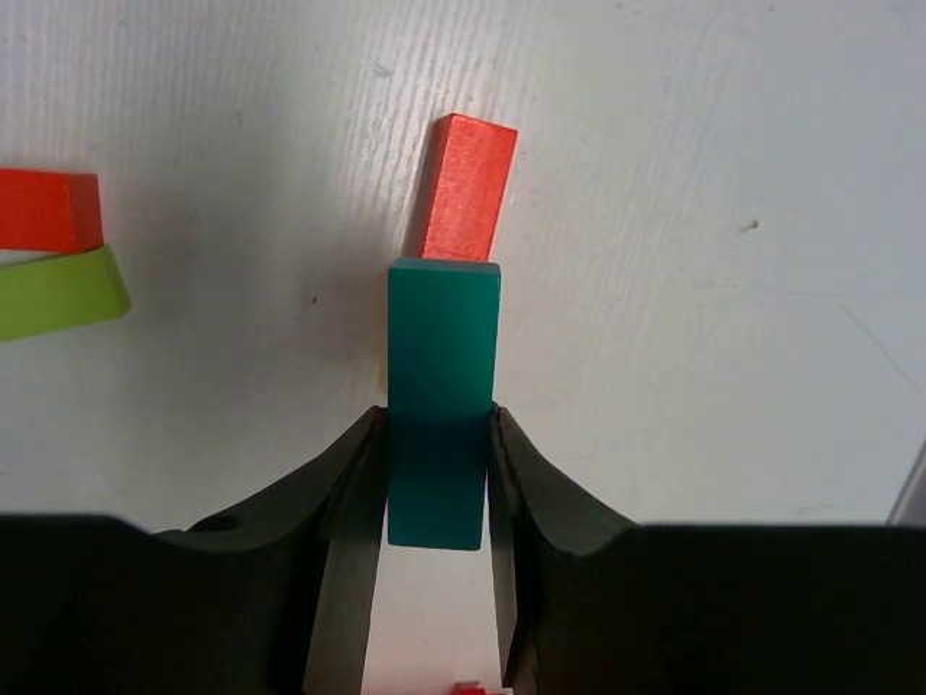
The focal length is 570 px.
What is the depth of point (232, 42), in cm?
19.4
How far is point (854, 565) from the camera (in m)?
0.033
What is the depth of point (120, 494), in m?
0.232
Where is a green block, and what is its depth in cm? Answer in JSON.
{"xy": [73, 290], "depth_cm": 19.4}
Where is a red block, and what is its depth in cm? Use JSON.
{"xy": [49, 210], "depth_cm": 17.6}
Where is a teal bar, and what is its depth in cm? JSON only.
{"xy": [442, 300], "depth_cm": 12.9}
